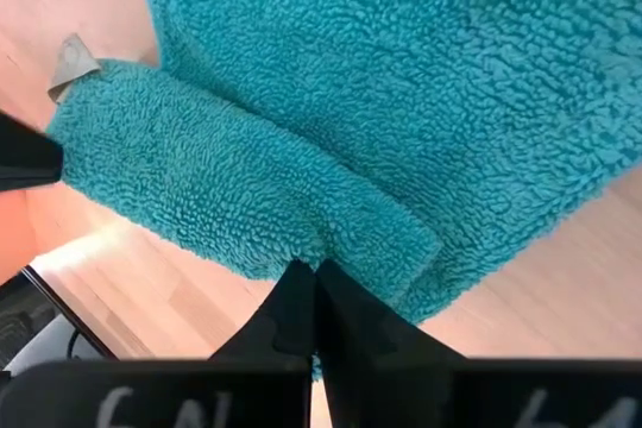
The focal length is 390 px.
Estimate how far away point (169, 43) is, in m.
0.143
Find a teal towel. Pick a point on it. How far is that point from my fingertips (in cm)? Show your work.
Where the fingertips would meet: at (321, 280), depth ≈ 10.9 cm
Teal towel: at (382, 134), depth ≈ 11.5 cm
Forward = object depth − fingertip depth = 11.5 − 10.9 = 0.6 cm
Right of the fingertips ≈ 1.9 cm
Down from the fingertips ≈ -4.2 cm
Distance = √(forward² + right² + down²) = √(0.6² + 1.9² + (-4.2)²) = 4.6 cm
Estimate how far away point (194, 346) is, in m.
0.281
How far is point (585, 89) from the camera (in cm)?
8.5
